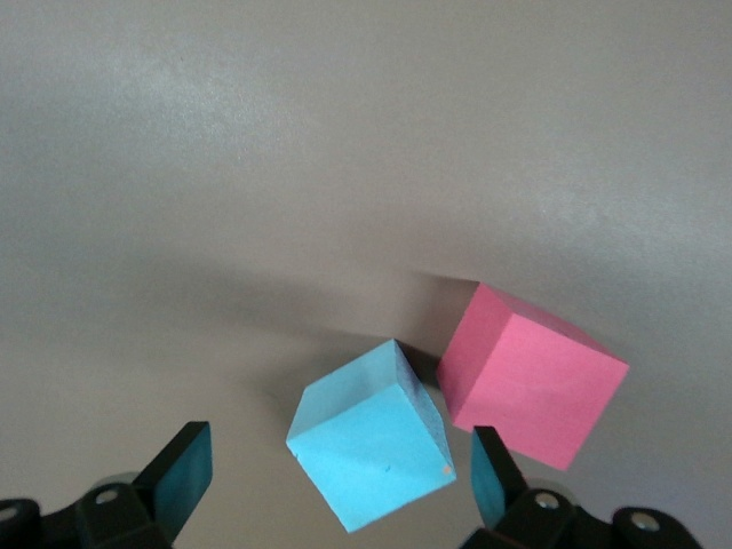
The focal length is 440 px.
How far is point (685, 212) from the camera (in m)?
0.238
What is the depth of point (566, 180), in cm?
23.5
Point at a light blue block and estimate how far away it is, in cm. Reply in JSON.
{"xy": [368, 435], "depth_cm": 20.6}
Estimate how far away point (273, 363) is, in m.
0.262
